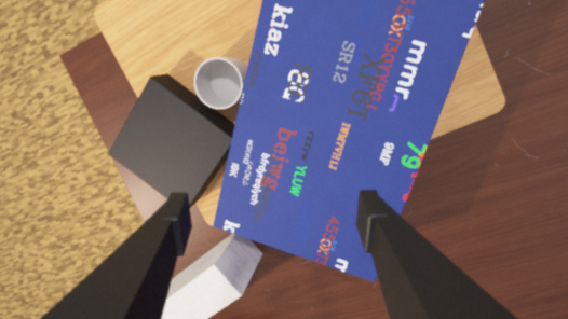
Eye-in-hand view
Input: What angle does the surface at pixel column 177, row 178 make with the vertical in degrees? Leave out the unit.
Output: 90
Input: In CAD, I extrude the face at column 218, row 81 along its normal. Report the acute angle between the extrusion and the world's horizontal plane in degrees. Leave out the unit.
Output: 90
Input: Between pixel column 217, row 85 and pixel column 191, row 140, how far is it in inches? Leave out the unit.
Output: 2.4
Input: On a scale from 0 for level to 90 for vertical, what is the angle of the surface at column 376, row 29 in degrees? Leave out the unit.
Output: 0
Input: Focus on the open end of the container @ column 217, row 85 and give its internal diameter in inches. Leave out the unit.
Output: 1.7
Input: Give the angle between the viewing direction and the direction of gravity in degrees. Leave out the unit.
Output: 20
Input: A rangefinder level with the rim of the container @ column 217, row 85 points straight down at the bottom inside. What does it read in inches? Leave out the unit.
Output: 1.4
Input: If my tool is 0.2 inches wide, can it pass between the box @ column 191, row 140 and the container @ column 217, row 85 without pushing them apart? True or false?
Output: true
